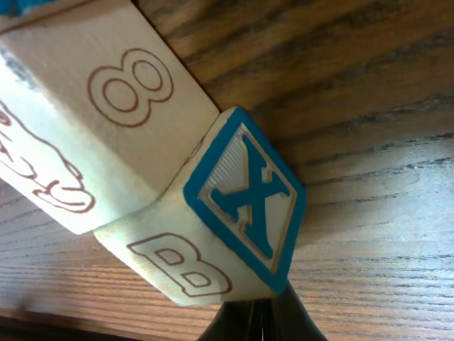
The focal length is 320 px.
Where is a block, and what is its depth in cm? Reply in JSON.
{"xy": [207, 242], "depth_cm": 5.7}
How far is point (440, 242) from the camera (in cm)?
8.1
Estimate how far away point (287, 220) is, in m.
0.07
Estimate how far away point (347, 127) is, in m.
0.07
